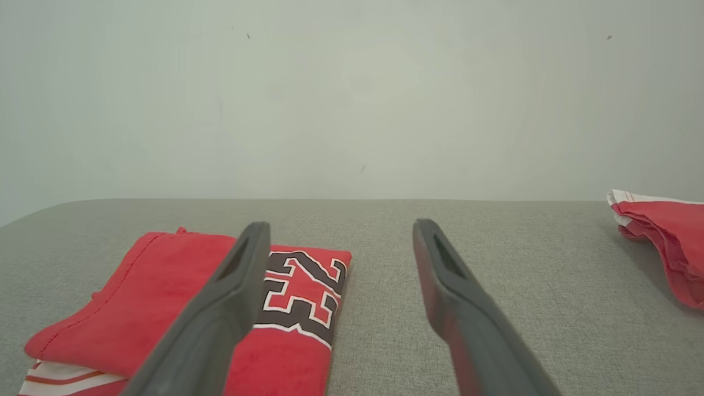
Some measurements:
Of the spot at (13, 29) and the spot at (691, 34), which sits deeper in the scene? the spot at (13, 29)
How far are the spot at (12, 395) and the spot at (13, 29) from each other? around 83.6 centimetres
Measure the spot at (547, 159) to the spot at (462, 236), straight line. around 31.6 centimetres
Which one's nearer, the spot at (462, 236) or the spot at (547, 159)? the spot at (462, 236)
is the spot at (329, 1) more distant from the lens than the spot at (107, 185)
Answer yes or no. no
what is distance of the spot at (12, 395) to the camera around 25.1 centimetres
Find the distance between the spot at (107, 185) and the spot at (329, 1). around 64.5 centimetres
